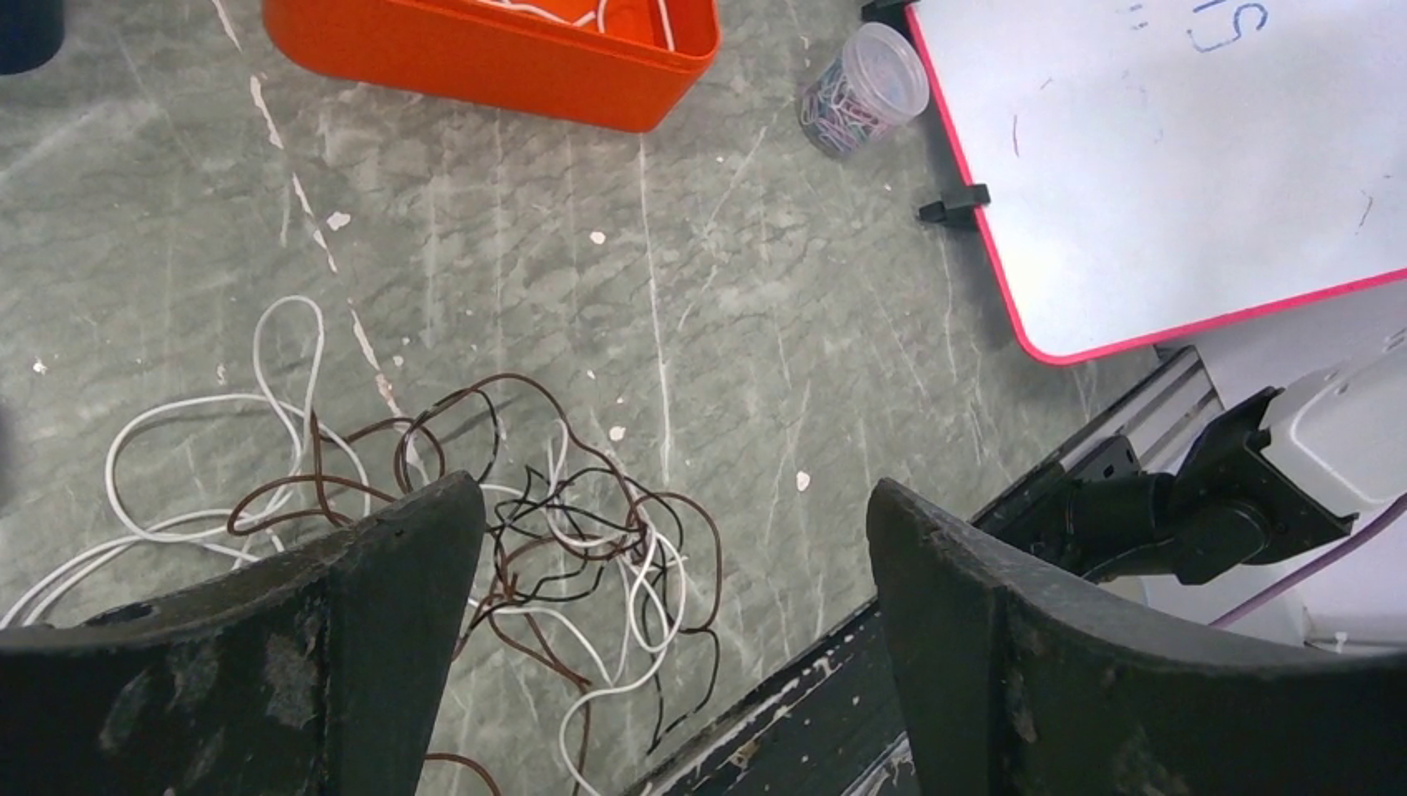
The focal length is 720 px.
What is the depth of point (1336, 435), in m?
0.333
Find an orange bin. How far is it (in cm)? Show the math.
Position in the image: (472, 50)
Edges: (306, 66), (707, 66)
Size in the image = 707 − 306 = 401 px
Actual size ≈ 16.9 cm
Distance from the camera = focal length × actual size / size in the image = 720 × 16.9 / 401 = 30.3 cm
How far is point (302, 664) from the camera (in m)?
0.082
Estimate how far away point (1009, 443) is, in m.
0.475
